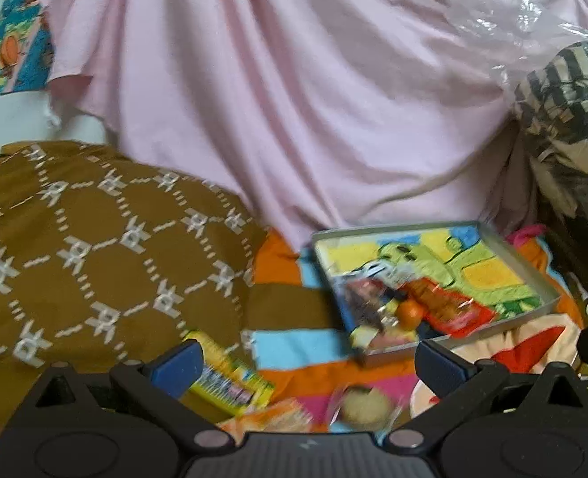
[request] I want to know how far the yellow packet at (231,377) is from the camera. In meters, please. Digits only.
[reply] 0.300
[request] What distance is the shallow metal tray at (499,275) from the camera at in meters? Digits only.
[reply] 0.484
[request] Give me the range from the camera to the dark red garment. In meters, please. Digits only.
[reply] not in this picture
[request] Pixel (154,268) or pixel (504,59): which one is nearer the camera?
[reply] pixel (154,268)
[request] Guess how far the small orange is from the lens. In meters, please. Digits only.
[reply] 0.374
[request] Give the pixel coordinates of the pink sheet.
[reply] (289,94)
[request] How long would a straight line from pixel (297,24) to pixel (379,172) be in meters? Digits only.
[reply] 0.276
